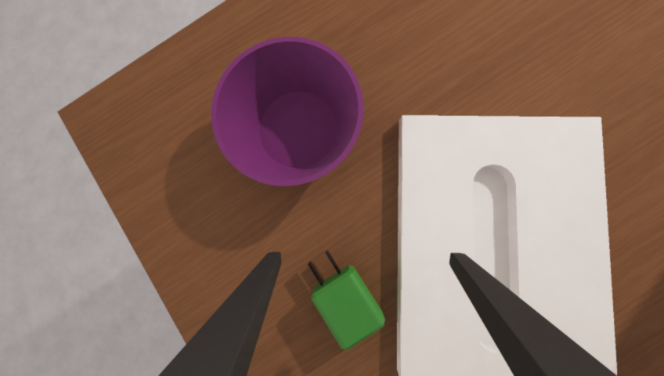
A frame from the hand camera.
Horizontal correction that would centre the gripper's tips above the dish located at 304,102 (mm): 86
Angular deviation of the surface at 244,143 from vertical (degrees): 22
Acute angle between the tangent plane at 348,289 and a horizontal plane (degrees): 0
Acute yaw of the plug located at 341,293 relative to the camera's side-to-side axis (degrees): 57
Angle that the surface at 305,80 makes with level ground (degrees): 67
